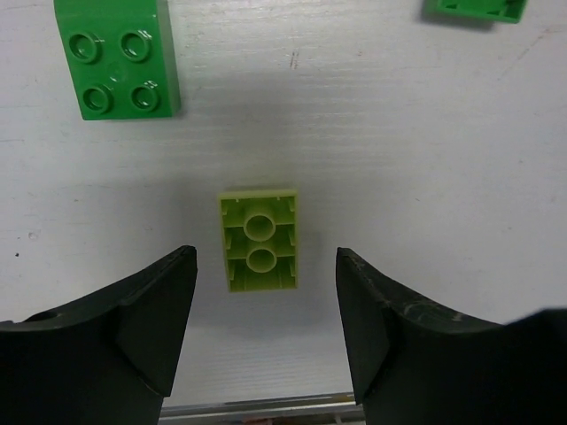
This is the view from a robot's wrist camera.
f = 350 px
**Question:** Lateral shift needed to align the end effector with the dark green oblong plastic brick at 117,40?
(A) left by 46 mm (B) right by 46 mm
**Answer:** A

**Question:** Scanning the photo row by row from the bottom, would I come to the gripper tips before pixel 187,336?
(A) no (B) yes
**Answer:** A

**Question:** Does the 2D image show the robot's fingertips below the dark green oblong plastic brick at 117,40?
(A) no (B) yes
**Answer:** B

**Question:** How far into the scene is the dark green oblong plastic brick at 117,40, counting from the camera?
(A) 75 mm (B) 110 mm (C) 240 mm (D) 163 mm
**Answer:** B

